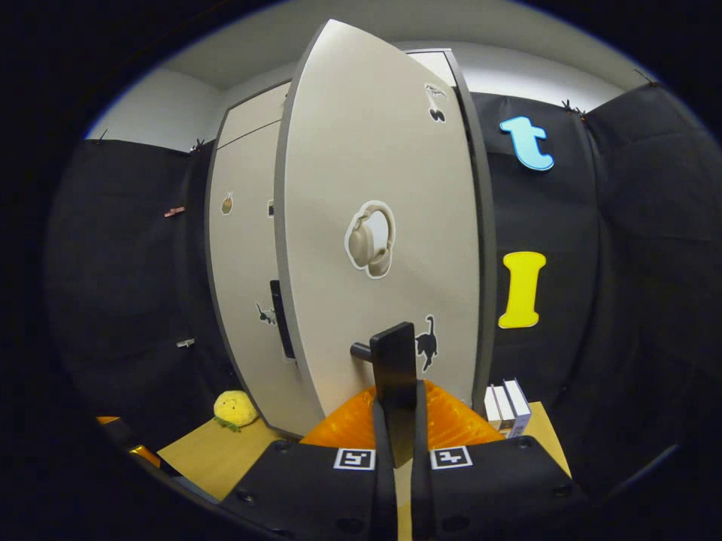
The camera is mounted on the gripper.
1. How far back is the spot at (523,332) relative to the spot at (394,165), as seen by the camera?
391 millimeters, approximately.
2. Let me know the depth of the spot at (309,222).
Looks like 102 millimeters.
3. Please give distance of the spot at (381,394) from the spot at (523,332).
619 millimeters
